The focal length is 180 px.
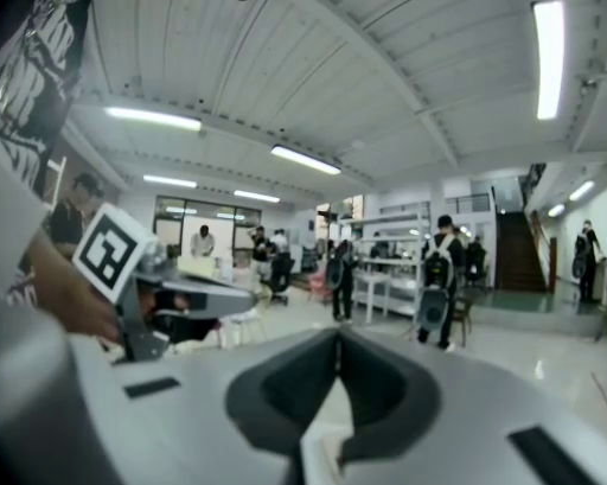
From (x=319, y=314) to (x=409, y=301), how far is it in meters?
1.72

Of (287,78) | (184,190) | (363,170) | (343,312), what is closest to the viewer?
(287,78)

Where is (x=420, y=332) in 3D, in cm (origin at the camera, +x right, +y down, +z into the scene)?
(133.4, 109.1, 167.3)

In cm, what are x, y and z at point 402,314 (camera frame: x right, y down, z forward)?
(169.8, 130.1, 267.6)

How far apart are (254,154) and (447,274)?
358.5 cm

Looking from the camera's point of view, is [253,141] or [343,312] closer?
[253,141]

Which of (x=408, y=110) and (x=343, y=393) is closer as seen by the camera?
(x=343, y=393)

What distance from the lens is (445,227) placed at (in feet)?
5.00

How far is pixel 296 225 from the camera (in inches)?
208.49

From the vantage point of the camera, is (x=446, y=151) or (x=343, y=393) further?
(x=446, y=151)

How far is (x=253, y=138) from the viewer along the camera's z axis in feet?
7.77

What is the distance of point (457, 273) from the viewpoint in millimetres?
1405

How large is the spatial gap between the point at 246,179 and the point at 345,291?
3.45 m

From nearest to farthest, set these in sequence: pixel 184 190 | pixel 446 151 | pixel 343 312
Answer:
pixel 446 151
pixel 343 312
pixel 184 190

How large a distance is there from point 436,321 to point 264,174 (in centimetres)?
431.3

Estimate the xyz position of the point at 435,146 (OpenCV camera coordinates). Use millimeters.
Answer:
(2006, -1542, 2087)

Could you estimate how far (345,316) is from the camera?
2570mm

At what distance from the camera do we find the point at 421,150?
2.28 metres

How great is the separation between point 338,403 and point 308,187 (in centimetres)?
462.7

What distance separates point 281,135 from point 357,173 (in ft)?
5.80

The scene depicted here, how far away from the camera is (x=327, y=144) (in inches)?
103.54

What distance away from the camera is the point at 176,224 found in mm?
4718

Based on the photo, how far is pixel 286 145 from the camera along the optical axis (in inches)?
104.00
